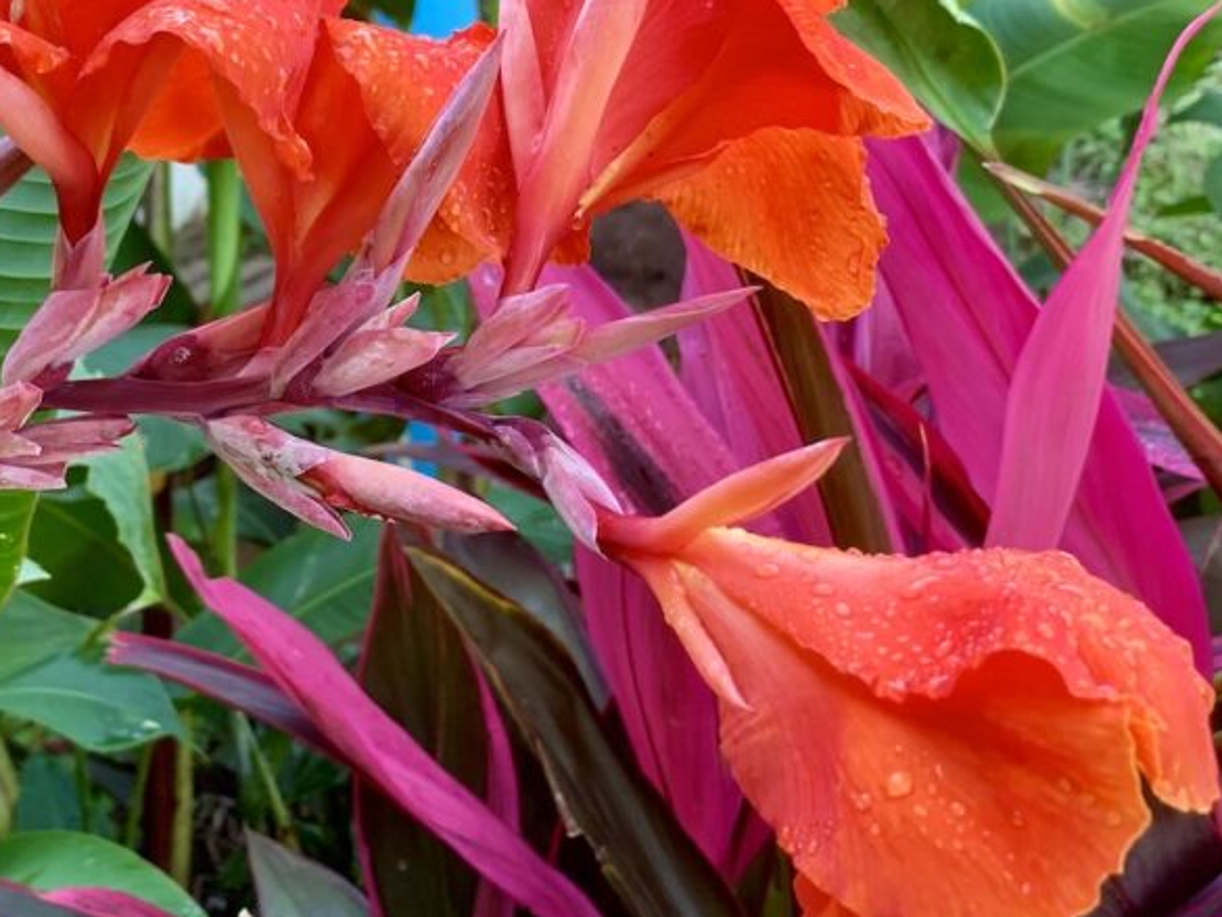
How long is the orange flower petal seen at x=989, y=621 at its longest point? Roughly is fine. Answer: 77 mm
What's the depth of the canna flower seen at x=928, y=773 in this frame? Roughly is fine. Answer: 349 mm
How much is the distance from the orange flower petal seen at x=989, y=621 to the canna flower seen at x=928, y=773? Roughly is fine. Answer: 25 mm
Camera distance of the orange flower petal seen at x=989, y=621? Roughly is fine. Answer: 343 mm
